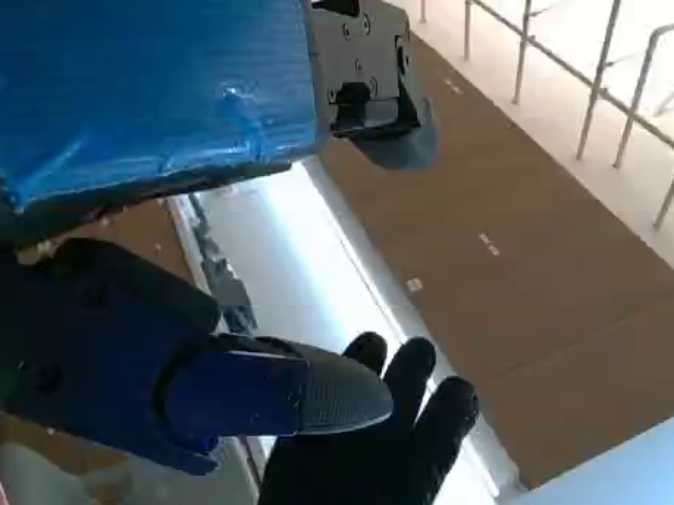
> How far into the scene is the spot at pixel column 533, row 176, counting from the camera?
2.67 m
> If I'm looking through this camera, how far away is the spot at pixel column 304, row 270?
2.56 m
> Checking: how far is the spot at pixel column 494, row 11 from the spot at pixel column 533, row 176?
1.51 m
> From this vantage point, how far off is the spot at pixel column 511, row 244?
2.45 m
